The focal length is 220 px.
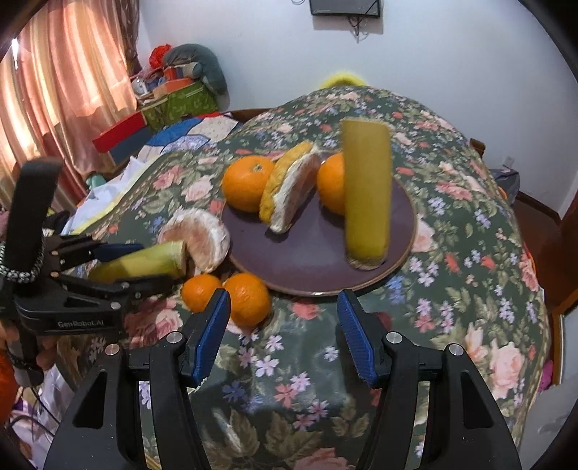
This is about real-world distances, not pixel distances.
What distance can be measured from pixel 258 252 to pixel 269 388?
115mm

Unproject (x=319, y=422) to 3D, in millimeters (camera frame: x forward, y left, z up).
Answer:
(101, -22, -111)

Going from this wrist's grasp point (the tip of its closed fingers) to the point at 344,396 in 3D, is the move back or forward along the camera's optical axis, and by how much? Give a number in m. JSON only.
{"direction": "back", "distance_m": 0.018}

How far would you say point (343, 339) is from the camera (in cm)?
13.9

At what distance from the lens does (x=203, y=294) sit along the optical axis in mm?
149

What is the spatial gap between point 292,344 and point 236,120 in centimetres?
101.7

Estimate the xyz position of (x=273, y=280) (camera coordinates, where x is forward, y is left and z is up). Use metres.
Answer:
(0.167, 0.007, -0.030)

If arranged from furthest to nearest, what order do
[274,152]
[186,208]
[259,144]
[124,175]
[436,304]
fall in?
[124,175] > [259,144] > [274,152] > [186,208] > [436,304]

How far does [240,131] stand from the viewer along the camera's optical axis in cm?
53.0

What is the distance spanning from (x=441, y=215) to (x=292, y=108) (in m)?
0.506

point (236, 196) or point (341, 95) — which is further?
point (341, 95)

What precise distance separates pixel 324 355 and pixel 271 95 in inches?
64.22

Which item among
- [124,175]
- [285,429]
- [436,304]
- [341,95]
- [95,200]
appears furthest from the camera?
[124,175]

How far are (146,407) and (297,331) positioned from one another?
12.8cm

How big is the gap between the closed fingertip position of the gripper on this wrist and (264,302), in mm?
19

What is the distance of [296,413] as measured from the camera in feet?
0.350

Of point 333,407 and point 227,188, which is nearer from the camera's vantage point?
point 333,407

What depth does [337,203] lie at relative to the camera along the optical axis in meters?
0.188

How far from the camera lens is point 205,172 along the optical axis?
0.940 ft

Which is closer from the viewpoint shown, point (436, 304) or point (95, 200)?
point (436, 304)

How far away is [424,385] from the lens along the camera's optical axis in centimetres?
10.5

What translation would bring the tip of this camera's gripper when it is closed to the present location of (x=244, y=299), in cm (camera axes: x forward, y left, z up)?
(1.0, 2.6, -0.2)

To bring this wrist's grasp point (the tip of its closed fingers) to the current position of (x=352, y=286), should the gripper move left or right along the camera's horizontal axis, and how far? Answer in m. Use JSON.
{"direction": "right", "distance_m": 0.048}

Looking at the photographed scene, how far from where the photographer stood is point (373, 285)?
160 millimetres

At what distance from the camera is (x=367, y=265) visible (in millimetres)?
162

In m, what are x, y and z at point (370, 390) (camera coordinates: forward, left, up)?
(0.111, -0.056, -0.096)

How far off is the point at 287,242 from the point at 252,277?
6.3 centimetres
